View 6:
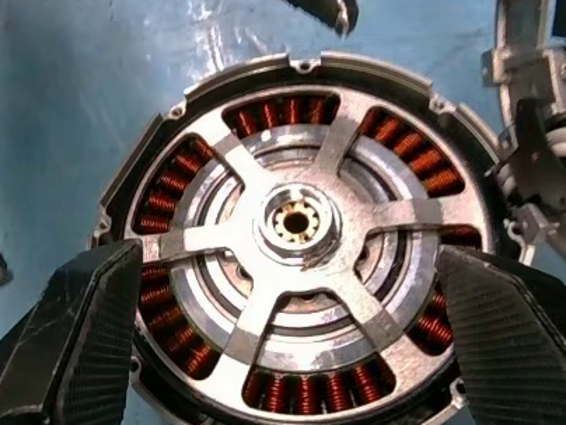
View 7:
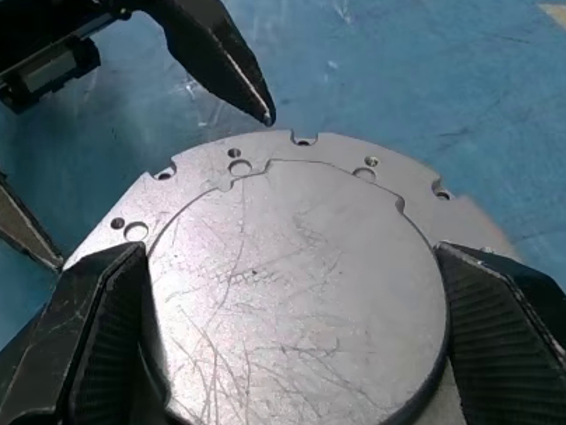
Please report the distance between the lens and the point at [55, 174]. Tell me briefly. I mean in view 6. About 6.9 inches from the camera.
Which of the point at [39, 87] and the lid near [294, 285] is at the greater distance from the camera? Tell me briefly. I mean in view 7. Farther: the point at [39, 87]
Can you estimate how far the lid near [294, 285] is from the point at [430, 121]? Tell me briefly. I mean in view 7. 4.8 inches
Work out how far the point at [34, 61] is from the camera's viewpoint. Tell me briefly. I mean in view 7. Roughly 6.6 inches.
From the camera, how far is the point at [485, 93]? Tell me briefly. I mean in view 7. Roughly 8.0 inches from the viewpoint.
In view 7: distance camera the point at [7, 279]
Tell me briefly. 7.2 inches.
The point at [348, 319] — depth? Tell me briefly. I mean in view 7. Estimated at 3.7 inches.
